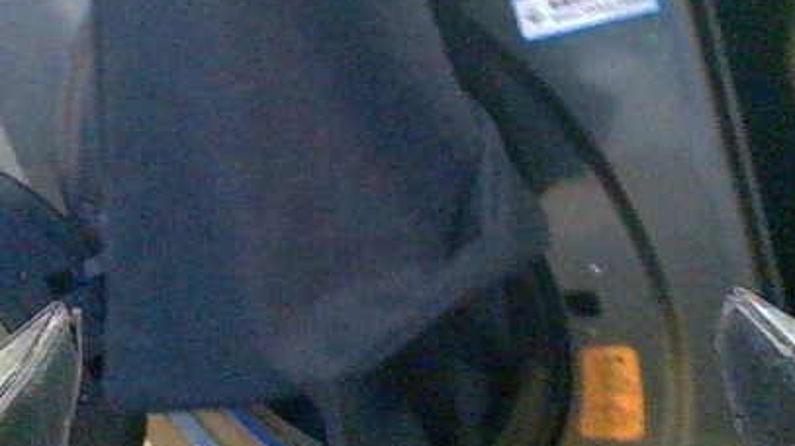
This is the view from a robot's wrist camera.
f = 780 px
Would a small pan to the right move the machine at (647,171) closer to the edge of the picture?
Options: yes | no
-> no
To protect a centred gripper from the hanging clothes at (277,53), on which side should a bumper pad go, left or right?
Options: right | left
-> left
